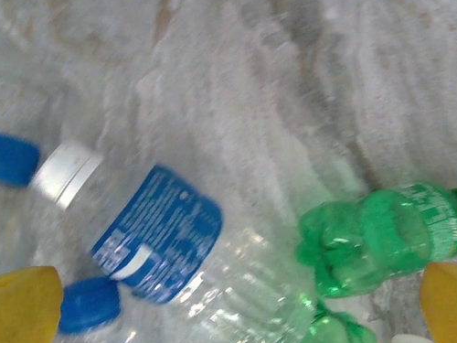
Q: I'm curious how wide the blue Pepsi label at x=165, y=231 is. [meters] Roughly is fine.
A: The blue Pepsi label at x=165, y=231: about 0.05 meters.
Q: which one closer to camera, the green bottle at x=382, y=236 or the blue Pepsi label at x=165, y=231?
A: That's the blue Pepsi label.
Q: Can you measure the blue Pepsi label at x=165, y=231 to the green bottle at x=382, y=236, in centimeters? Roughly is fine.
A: Looks like 14 centimeters.
